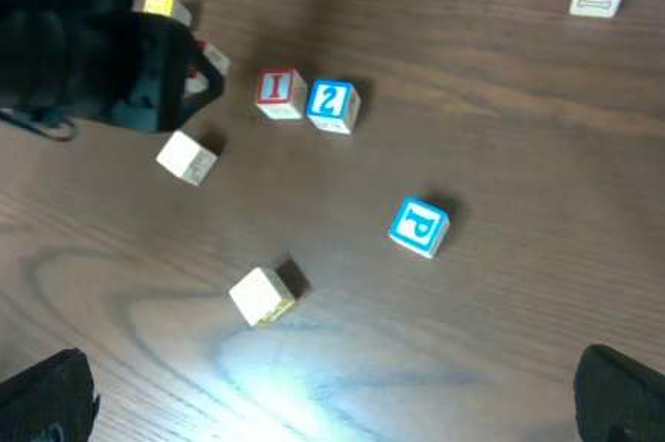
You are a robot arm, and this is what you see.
Question: Gripper needs to go left or right to reach the white block at 186,159? Answer in JSON.
Answer: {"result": "left"}

Question: How far ahead along the tool axis is the white block at 186,159 from the TCP? Report lengths in centimetres. Answer in JSON.
Answer: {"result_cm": 30.1}

